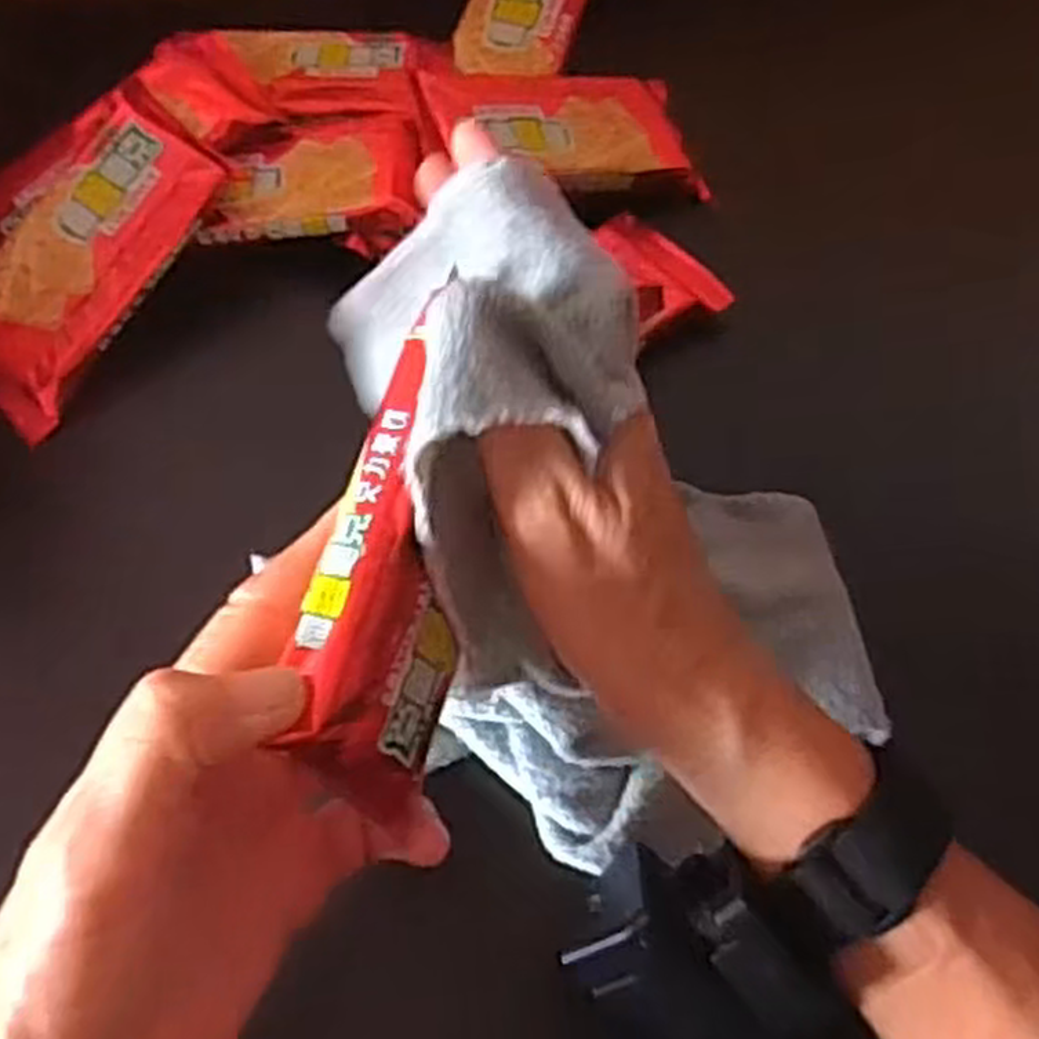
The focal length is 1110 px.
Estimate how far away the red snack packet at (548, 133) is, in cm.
43.8
